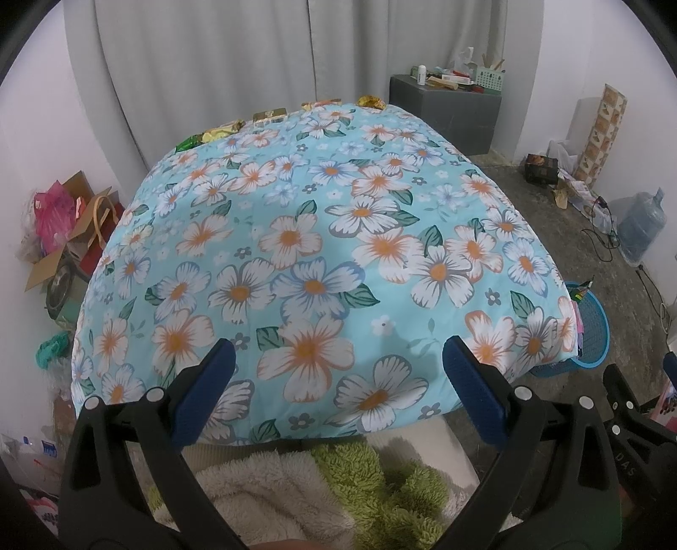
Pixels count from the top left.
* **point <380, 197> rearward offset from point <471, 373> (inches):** 8.0
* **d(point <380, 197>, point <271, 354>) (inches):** 7.9
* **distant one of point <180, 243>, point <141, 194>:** point <141, 194>
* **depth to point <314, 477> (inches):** 5.5
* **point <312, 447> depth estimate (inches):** 6.6
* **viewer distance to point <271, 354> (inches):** 7.1
